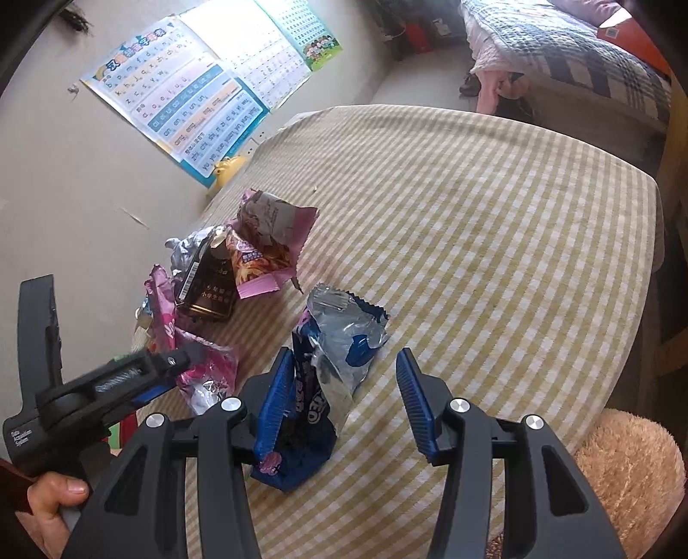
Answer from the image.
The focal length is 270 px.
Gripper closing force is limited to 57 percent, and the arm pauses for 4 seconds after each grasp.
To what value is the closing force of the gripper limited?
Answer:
57 percent
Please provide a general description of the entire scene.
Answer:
A gripper with dark jaws and blue inner pads is positioned over a table covered with a checked cloth, on which several crumpled wrappers lie. Printed sheets are fixed to the wall on the left, and a bed with a checked cover stands in the background. Part of a hand is visible at the lower left.
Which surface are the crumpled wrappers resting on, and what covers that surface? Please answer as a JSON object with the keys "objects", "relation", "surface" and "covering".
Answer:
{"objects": "crumpled wrappers", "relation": "on", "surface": "table", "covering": "checked cloth"}
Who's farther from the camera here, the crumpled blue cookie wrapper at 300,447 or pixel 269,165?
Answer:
Pixel 269,165.
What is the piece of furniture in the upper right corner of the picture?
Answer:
It is a bed with a checked cover.
